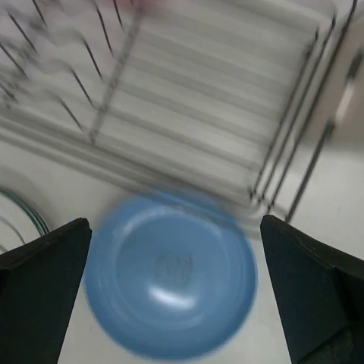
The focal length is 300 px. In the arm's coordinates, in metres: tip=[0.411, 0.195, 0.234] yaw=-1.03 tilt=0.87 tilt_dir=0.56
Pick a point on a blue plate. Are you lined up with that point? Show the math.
Blue plate: at (170, 284)
Going straight down, the gripper lands at: (186, 200)
Offset right in the image: about -0.022 m
Offset up in the image: about -0.100 m
Image right, in the arm's axes = (cos(yaw), sin(yaw)) = (cos(-1.03), sin(-1.03)) = (0.515, -0.857)
Image up, in the arm's axes = (-sin(yaw), cos(yaw)) = (0.857, 0.515)
Move = offset right * image right + offset up * image up = -0.022 * (0.515, -0.857) + (-0.100) * (0.857, 0.515) = (-0.097, -0.033) m
Target = tip + move = (0.411, 0.195) + (-0.097, -0.033) = (0.314, 0.162) m
Length of the move = sqrt((-0.097)^2 + (-0.033)^2) = 0.102 m
Lined up (within 0.02 m)? 0.102 >= 0.02, so no
